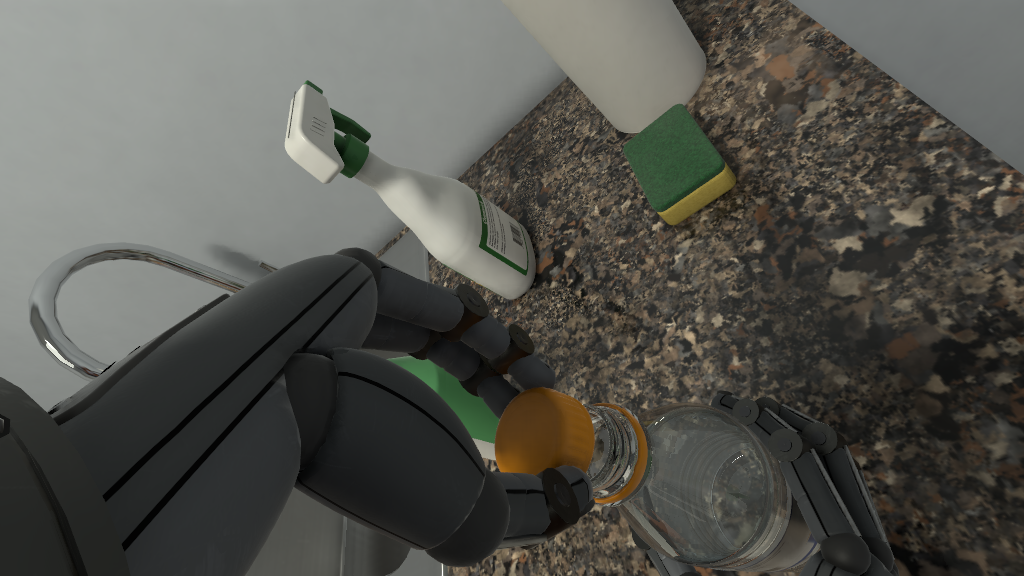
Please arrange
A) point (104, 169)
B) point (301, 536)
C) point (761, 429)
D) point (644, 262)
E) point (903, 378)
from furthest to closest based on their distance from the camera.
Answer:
point (301, 536)
point (104, 169)
point (644, 262)
point (903, 378)
point (761, 429)

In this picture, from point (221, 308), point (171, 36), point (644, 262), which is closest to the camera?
point (221, 308)

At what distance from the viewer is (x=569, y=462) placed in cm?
13.8

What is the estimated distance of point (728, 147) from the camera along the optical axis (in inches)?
16.41

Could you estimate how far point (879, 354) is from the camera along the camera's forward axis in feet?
0.94

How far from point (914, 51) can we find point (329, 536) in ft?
3.89

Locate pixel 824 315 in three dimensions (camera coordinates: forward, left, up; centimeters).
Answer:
(31.4, -20.3, -1.8)

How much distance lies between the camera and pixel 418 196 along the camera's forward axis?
17.21 inches

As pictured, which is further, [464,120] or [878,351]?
[464,120]

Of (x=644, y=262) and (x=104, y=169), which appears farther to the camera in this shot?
(x=104, y=169)

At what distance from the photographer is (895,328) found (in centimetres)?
28.5

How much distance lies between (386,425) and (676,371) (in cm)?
32.8

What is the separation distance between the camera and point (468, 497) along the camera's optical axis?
3.40 inches

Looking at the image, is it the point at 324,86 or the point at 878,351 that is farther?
the point at 324,86

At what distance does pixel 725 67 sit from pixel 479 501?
48.7 centimetres

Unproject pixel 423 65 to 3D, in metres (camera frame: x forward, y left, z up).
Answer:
(0.596, 0.109, 0.275)

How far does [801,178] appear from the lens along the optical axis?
0.36 metres

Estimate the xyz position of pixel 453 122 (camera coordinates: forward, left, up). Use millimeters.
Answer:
(661, 80, 226)

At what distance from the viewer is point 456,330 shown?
0.480 ft

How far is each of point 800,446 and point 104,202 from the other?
0.85 metres

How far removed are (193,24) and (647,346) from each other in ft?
1.90

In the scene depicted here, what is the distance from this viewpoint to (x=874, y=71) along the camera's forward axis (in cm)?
35.5
